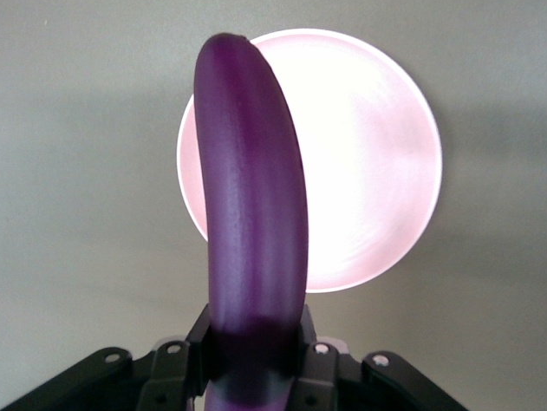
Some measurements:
Looking at this photo, what's the depth of the surface at column 335, row 64?
A: 9.0in
B: 6.1in
A: 9.0in
Looking at this photo, what's the depth of the surface at column 56, row 371?
A: 30.2in
B: 17.6in
B: 17.6in
Looking at this photo, what's the depth of the surface at column 244, row 111?
A: 8.1in
B: 4.4in
B: 4.4in
